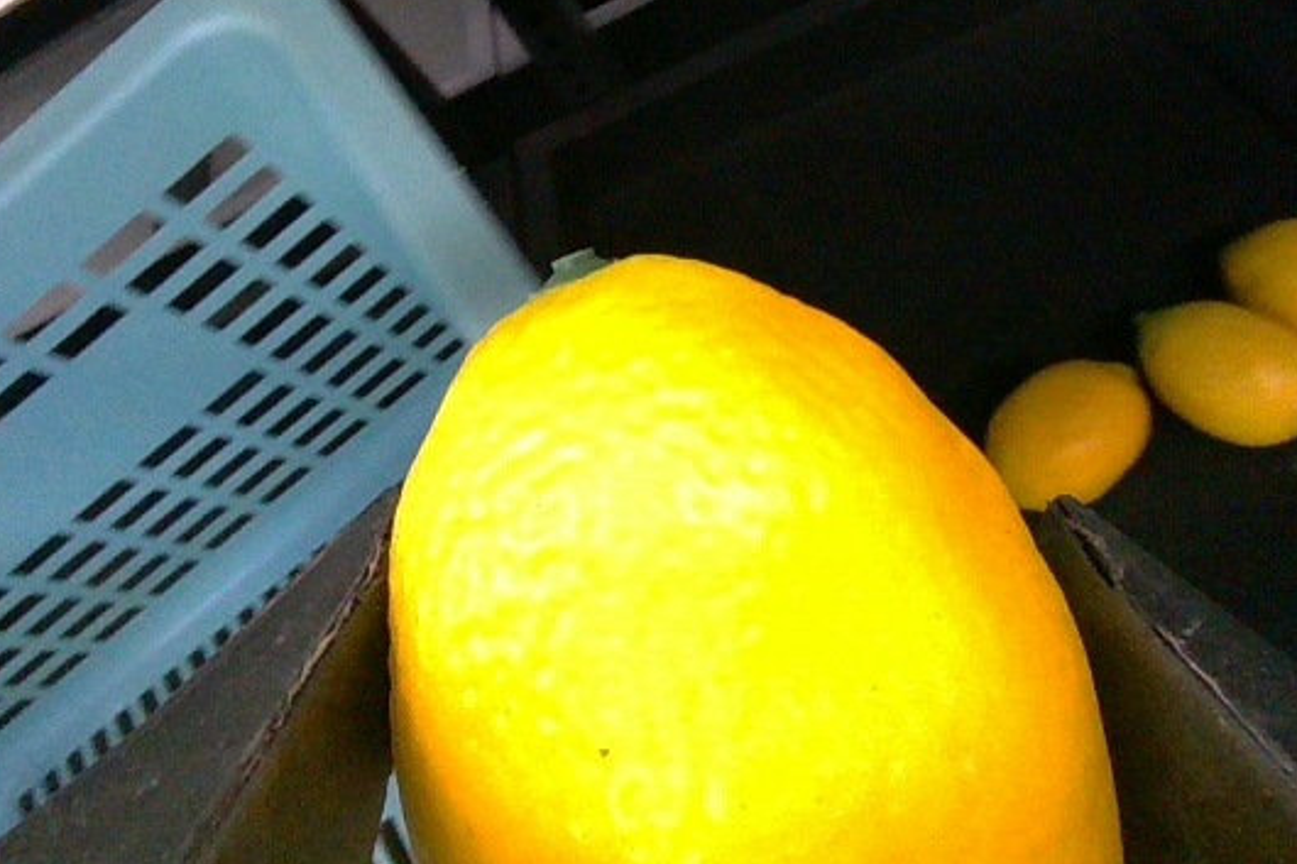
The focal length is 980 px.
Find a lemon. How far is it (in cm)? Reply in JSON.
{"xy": [1070, 432], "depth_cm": 47.2}
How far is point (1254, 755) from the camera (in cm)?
6.7
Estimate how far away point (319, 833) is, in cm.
7.2
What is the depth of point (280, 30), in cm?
23.5
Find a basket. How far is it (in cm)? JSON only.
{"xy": [172, 336], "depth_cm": 30.6}
